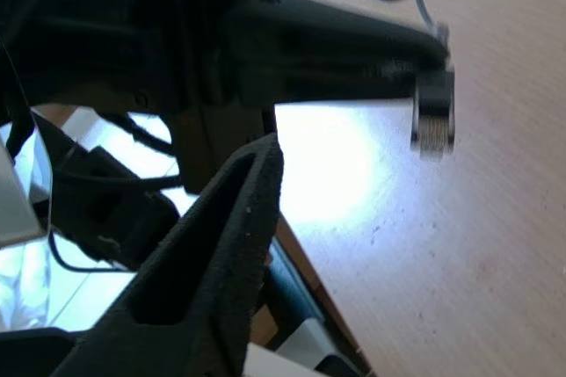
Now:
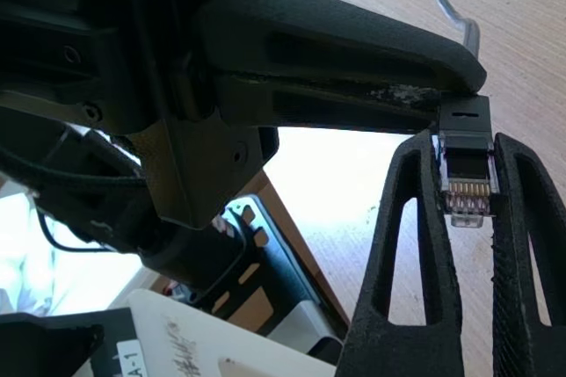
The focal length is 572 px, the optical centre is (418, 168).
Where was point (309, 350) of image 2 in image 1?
[316, 366]
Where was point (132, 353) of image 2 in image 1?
hidden
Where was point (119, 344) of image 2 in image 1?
hidden
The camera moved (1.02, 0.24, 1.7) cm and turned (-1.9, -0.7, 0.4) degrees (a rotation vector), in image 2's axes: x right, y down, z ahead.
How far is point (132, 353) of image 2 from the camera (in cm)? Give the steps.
In image 1: hidden, so can't triangulate
Depth ≈ 27.5 cm
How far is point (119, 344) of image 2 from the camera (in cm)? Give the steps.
In image 1: hidden, so can't triangulate
Depth ≈ 27.9 cm
